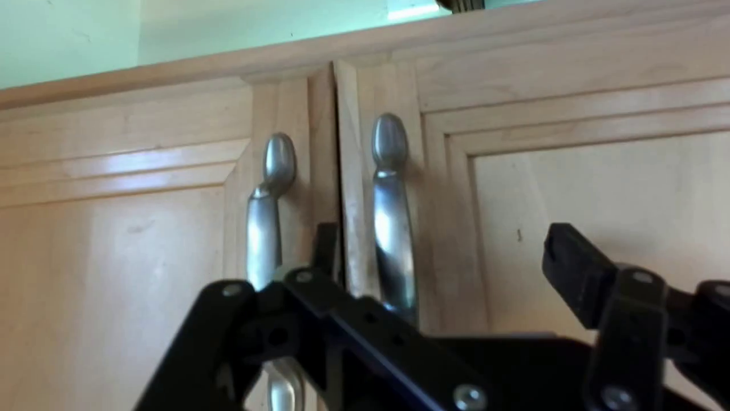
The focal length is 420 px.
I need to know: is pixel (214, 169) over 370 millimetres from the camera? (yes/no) no
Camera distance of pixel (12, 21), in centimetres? That's 45.0 centimetres.
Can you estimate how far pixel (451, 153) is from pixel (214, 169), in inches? About 4.5 inches.
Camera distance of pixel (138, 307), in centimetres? Its depth is about 20.3 centimetres.
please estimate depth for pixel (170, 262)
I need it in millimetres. The depth is 205 millimetres.
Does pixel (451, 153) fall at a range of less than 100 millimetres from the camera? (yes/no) no
